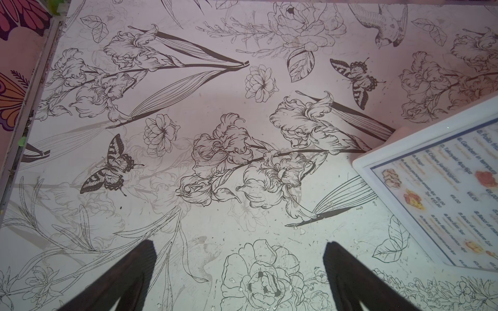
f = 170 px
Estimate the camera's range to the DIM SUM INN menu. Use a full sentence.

The estimated depth of the DIM SUM INN menu from the camera is 7.3 inches.

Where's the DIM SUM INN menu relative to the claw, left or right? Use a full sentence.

Relative to the end effector, the DIM SUM INN menu falls on the right.

